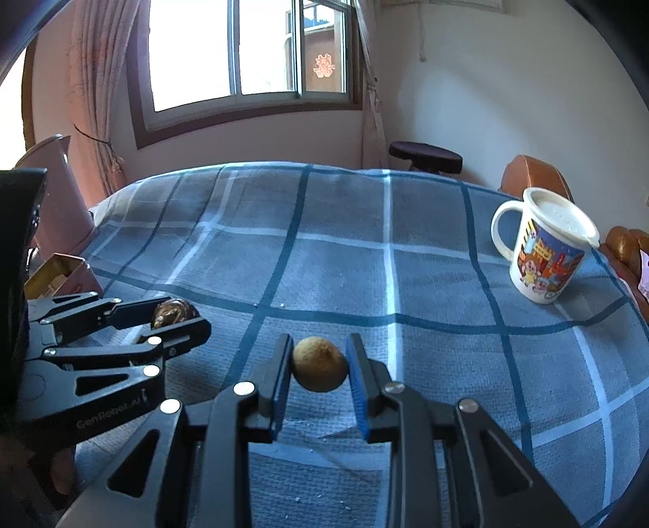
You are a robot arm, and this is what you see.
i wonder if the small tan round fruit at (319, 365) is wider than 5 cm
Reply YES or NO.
NO
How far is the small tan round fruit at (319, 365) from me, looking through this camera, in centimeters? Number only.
10.1
